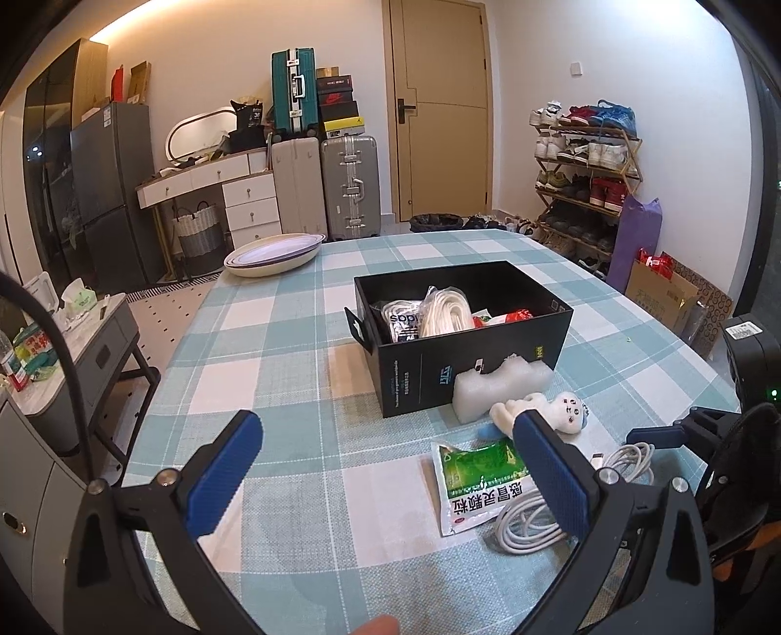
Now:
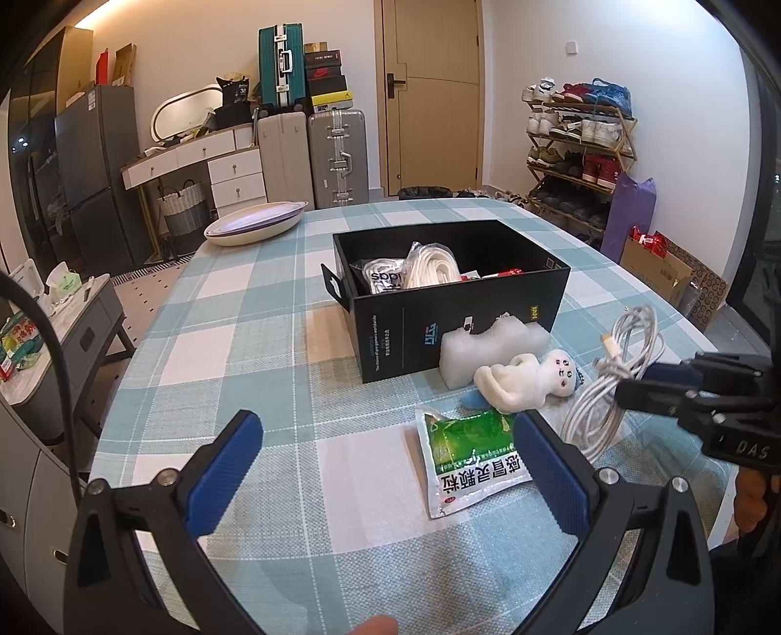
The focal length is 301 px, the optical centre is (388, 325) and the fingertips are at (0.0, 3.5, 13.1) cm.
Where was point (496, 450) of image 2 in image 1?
[501, 477]
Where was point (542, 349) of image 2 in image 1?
[546, 384]
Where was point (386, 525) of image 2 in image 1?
[405, 543]
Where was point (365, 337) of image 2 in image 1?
[387, 378]
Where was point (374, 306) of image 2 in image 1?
[395, 352]
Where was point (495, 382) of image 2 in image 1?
[508, 413]
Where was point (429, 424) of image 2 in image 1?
[443, 454]
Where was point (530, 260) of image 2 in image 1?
[536, 301]
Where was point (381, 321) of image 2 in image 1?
[401, 365]
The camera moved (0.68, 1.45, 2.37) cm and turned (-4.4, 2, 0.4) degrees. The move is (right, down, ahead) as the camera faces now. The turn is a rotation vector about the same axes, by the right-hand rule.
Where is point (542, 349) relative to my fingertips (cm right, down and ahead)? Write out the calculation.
Same point in image 1: (546, 384)
Lens distortion: too large to triangulate
Depth ≈ 21.8 cm
Right of the camera ≈ 12.4 cm
Down from the camera ≈ 1.9 cm
Offset = (right, down, depth) − fingertips = (12.4, 1.9, 21.8) − (0.0, 3.5, 13.1) = (12.4, -1.6, 8.7) cm
Would the fingertips close on that exact spot? no
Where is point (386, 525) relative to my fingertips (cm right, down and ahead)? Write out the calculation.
Same point in image 1: (405, 543)
Lens distortion: too large to triangulate
Depth ≈ 13.6 cm
Right of the camera ≈ -0.1 cm
Down from the camera ≈ 10.8 cm
Offset = (right, down, depth) − fingertips = (-0.1, 10.8, 13.6) − (0.0, 3.5, 13.1) = (-0.1, 7.3, 0.5) cm
Would the fingertips close on that exact spot? no
